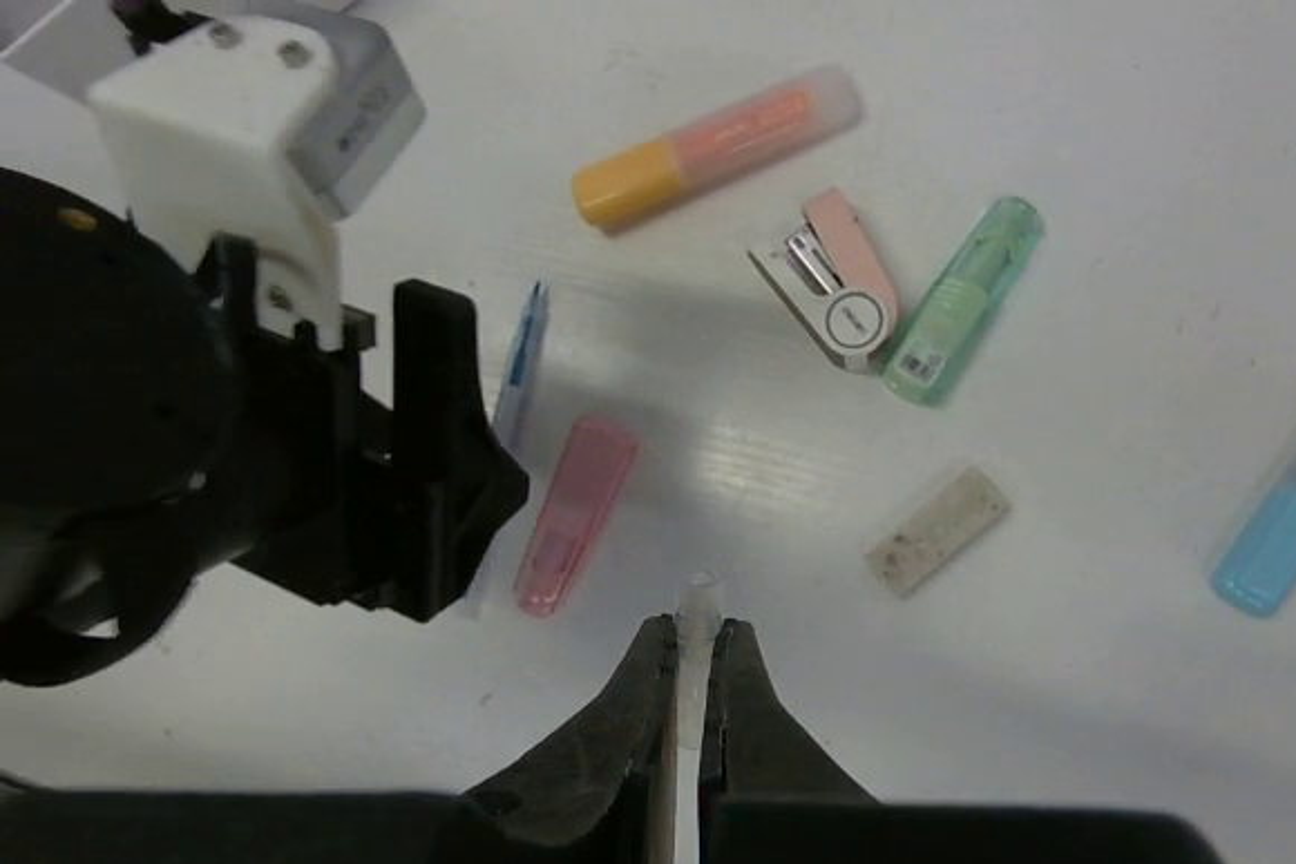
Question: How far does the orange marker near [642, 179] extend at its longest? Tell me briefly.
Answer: At its longest, the orange marker near [642, 179] measures roughly 12 cm.

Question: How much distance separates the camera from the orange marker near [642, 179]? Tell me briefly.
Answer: The camera sees the orange marker near [642, 179] at a depth of 35 cm.

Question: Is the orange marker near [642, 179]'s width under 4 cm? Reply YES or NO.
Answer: YES

